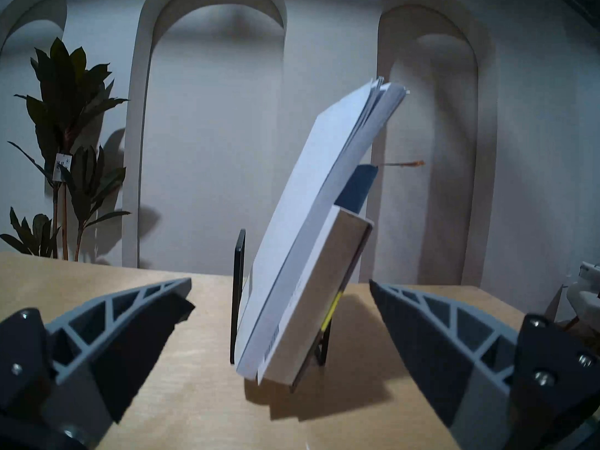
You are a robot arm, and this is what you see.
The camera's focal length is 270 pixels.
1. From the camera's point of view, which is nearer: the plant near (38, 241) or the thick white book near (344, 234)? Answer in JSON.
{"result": "thick white book"}
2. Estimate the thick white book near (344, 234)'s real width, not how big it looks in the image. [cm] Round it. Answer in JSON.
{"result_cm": 3}
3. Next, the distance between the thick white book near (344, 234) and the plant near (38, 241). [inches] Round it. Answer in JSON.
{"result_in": 59}
